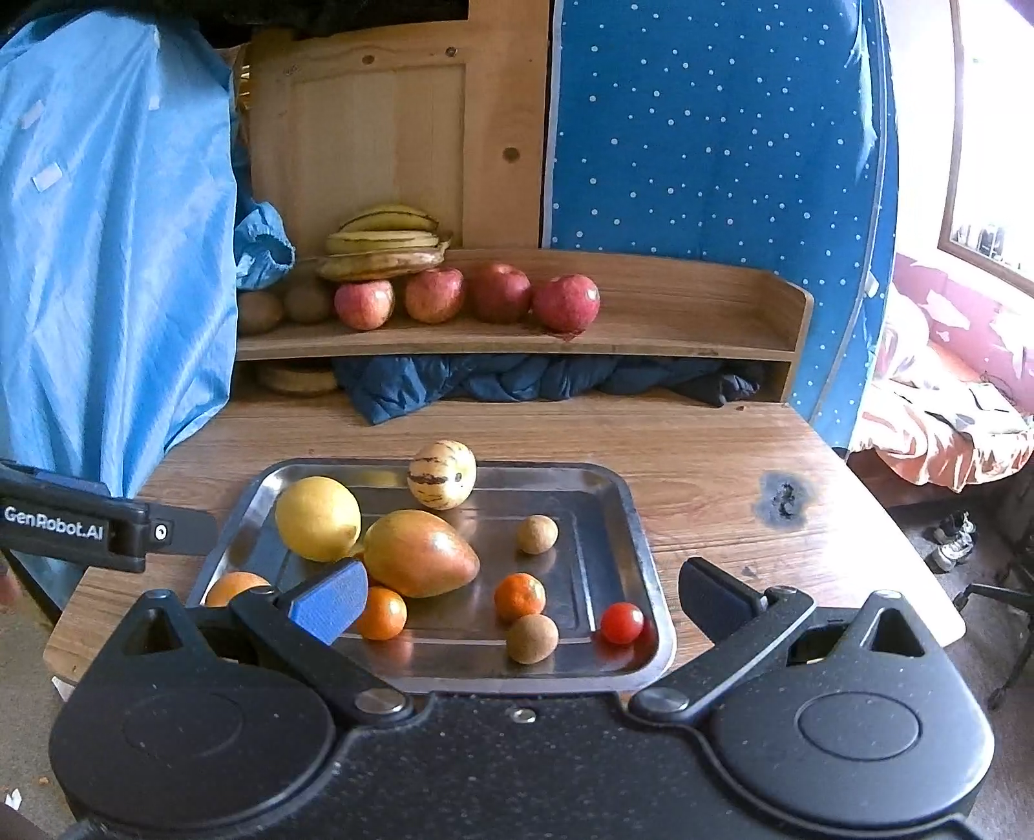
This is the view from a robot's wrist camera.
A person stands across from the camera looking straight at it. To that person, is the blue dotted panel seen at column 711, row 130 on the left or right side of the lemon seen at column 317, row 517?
Left.
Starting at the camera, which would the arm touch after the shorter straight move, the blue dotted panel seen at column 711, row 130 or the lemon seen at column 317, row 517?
The lemon.
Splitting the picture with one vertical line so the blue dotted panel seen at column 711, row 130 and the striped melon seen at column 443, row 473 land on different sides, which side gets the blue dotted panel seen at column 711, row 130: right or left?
Right.
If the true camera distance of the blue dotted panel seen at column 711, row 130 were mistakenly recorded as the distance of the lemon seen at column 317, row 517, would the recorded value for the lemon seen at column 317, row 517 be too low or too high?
Too high.
